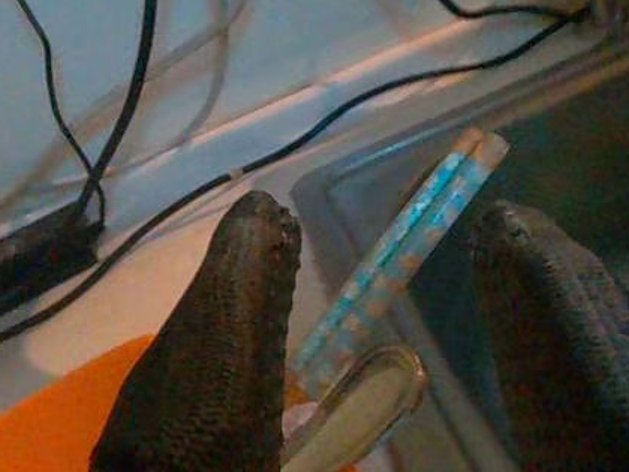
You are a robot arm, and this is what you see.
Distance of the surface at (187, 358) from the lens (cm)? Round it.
7
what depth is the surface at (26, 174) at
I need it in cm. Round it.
44
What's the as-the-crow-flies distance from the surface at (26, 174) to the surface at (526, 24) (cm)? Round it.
39
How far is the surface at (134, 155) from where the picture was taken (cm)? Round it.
46
